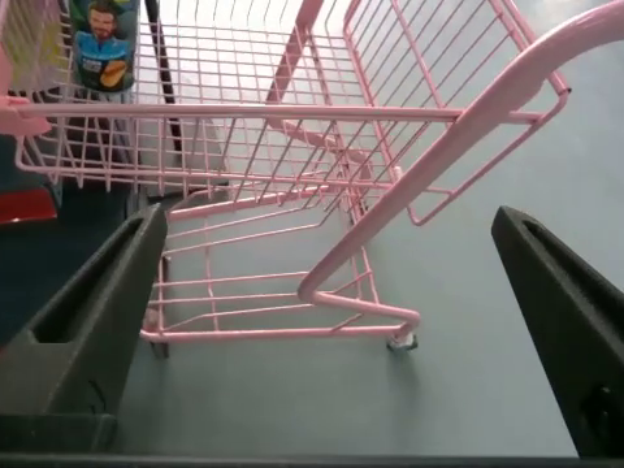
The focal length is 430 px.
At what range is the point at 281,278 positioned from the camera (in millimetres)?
1069

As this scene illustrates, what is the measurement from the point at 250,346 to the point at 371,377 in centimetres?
28.5

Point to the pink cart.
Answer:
[269, 117]

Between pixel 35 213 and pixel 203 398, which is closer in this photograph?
pixel 35 213

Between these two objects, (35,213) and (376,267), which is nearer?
(35,213)

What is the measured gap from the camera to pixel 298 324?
3.356ft

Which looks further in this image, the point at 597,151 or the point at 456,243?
the point at 597,151

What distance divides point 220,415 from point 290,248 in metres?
0.43

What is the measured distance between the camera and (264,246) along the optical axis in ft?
3.61

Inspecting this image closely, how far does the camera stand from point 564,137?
154.9cm

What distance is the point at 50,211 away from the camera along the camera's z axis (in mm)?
533

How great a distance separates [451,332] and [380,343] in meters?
0.19

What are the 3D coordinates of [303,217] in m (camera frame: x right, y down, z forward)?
(-0.025, -0.043, 1.160)

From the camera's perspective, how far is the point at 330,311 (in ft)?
3.45

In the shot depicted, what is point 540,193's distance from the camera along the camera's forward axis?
4.563ft

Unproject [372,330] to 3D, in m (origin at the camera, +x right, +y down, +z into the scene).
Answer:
(0.128, 0.208, 0.919)

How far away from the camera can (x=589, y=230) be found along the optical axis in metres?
1.36

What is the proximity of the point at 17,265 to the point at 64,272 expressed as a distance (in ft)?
0.33
